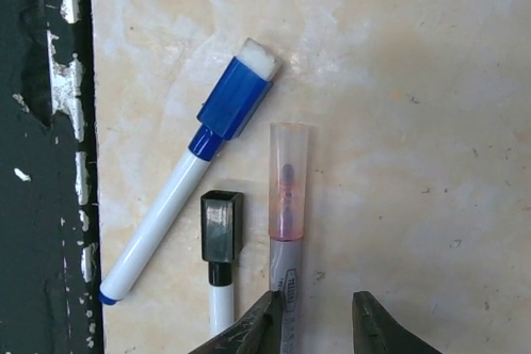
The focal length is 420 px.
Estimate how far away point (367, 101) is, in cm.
13.8
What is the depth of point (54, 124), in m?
0.144
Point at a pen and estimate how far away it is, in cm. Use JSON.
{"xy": [285, 203], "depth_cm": 14.4}
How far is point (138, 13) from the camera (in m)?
0.133
